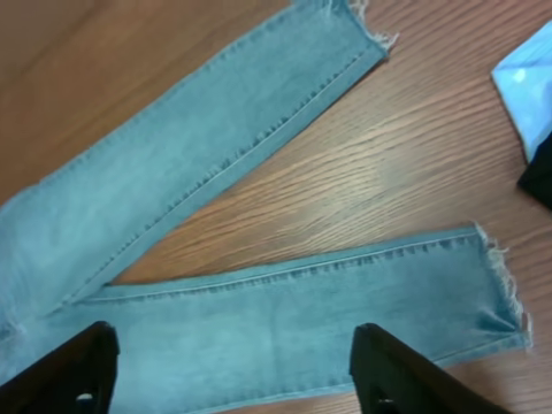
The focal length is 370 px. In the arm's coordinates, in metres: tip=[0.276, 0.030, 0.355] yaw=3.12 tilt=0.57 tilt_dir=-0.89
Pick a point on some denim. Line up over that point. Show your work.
Denim: at (235, 337)
Where the gripper would land: (356, 235)
Offset right in the image ≈ -0.153 m
Offset up in the image ≈ -0.141 m
Image right, in the arm's axes = (cos(yaw), sin(yaw)) = (cos(3.12), sin(3.12)) = (-1.000, 0.022)
Image up, in the arm's axes = (-sin(yaw), cos(yaw)) = (-0.022, -1.000)
Move = offset right × image right + offset up × image up = -0.153 × (-1.000, 0.022) + (-0.141) × (-0.022, -1.000) = (0.156, 0.138) m
Goal = tip + move = (0.276, 0.030) + (0.156, 0.138) = (0.432, 0.168) m
Distance to move = √(0.156² + 0.138²) = 0.208 m
Lined up to begin with (within 0.02 m)? 0.208 ≥ 0.02, so no
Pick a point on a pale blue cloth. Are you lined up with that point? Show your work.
Pale blue cloth: at (547, 68)
Where the gripper would land: (356, 235)
Offset right in the image ≈ 0.174 m
Offset up in the image ≈ 0.164 m
Image right, in the arm's axes = (cos(yaw), sin(yaw)) = (cos(3.12), sin(3.12)) = (-1.000, 0.022)
Image up, in the arm's axes = (-sin(yaw), cos(yaw)) = (-0.022, -1.000)
Move = offset right × image right + offset up × image up = 0.174 × (-1.000, 0.022) + 0.164 × (-0.022, -1.000) = (-0.178, -0.160) m
Goal = tip + move = (0.276, 0.030) + (-0.178, -0.160) = (0.098, -0.130) m
Distance to move = √((-0.178)² + (-0.160)²) = 0.239 m
Lined up (within 0.02 m)? 0.239 ≥ 0.02, so no
